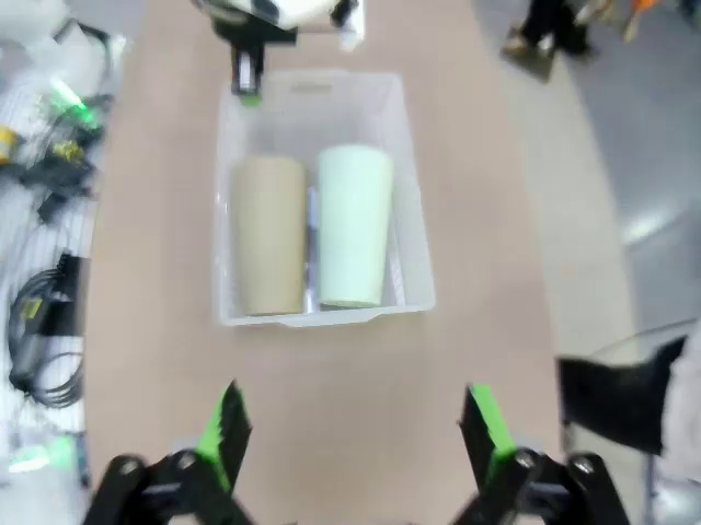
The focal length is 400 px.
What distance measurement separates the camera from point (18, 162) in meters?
0.560

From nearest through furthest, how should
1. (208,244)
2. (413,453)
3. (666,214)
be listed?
1. (413,453)
2. (208,244)
3. (666,214)

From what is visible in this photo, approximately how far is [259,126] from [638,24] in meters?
3.021

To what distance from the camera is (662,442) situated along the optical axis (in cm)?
53.4

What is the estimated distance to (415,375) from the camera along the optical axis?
0.435 meters

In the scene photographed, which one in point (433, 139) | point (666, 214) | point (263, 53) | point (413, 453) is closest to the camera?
point (263, 53)

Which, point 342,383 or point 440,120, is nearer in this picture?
point 342,383

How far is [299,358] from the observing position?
430mm

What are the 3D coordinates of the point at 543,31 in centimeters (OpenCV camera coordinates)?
(95.5, -122.3, 154.5)

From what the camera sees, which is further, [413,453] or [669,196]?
[669,196]

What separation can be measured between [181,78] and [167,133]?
0.101 m

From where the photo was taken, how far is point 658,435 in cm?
54.8

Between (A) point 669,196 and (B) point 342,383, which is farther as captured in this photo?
(A) point 669,196

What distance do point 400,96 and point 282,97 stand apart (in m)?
0.153

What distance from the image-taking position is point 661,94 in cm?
172.2

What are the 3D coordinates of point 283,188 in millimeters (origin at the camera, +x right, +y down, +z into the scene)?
(-69, -87, 384)

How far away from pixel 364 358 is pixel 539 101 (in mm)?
1700

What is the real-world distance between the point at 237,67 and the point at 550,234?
1.419m

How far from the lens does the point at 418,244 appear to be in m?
0.409

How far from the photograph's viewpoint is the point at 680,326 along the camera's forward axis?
4.592ft

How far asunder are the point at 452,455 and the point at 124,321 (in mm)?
419

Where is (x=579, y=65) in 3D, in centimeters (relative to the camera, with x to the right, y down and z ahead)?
(123.1, -114.3, 167.7)

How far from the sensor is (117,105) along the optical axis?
48.2 centimetres
